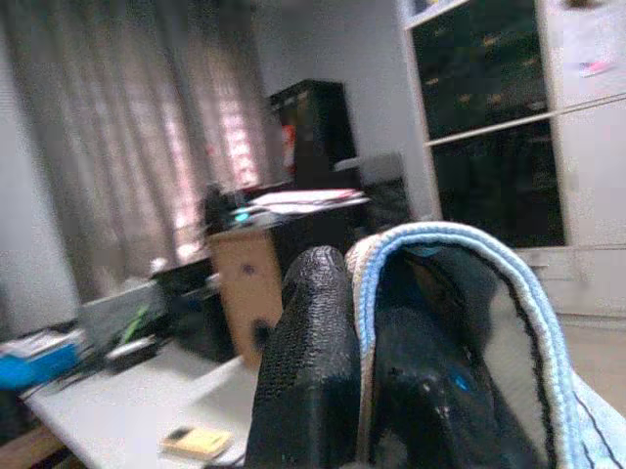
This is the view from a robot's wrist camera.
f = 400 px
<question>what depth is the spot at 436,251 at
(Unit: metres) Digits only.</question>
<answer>0.077</answer>
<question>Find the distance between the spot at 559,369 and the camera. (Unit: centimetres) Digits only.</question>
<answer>6.2</answer>
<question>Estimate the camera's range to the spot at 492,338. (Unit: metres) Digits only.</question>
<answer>0.072</answer>
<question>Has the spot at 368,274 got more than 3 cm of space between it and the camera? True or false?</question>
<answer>true</answer>
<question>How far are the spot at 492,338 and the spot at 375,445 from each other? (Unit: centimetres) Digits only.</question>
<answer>2.9</answer>
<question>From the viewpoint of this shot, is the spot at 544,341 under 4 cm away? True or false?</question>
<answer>false</answer>
